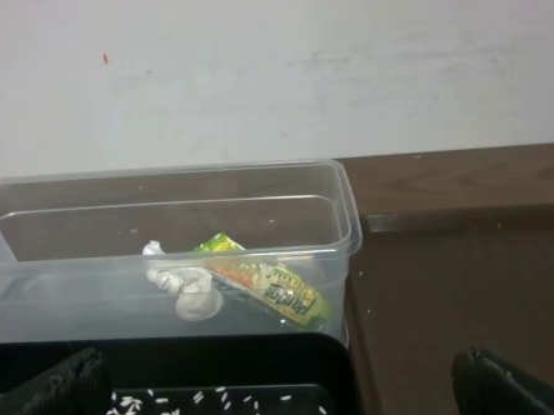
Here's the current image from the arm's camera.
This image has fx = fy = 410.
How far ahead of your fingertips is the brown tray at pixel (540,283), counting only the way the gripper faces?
22.4 cm.
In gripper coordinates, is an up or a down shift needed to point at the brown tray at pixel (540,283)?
Down.
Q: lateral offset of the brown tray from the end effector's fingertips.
22.6 cm right.
